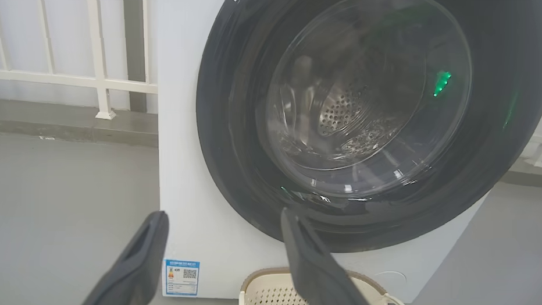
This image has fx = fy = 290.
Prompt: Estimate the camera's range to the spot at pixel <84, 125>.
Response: 105.5 cm

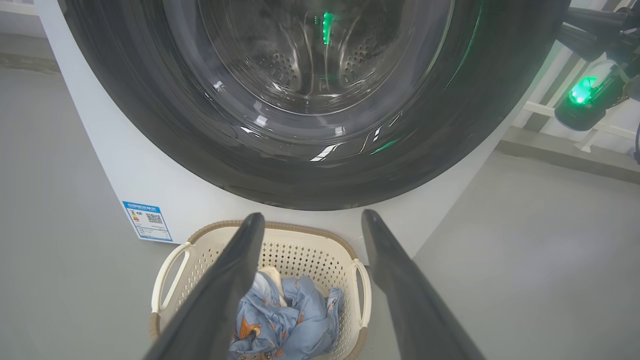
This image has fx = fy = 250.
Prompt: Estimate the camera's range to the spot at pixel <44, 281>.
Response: 42.2 cm

